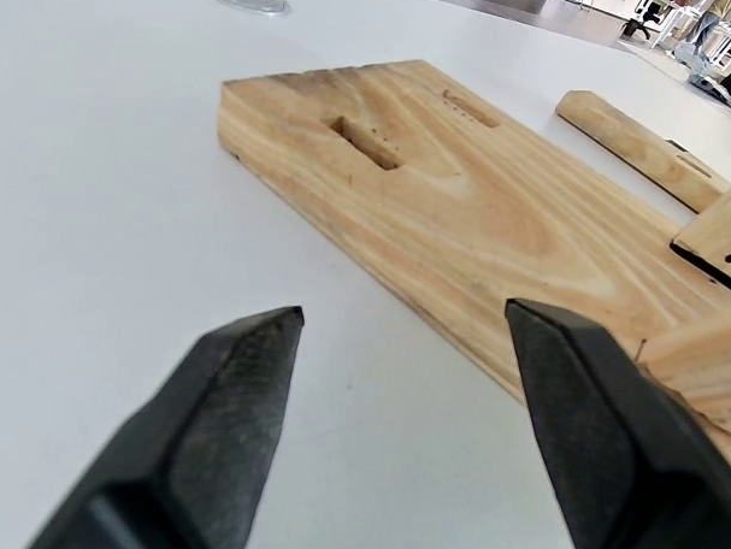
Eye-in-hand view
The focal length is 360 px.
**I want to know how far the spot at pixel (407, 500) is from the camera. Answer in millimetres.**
105 mm

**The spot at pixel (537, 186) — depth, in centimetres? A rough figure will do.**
19 cm

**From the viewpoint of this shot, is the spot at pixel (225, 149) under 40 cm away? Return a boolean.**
true

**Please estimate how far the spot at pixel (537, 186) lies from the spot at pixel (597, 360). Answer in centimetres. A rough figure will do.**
15 cm

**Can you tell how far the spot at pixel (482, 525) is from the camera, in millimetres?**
106 mm

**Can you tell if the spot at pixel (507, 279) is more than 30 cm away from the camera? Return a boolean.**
false

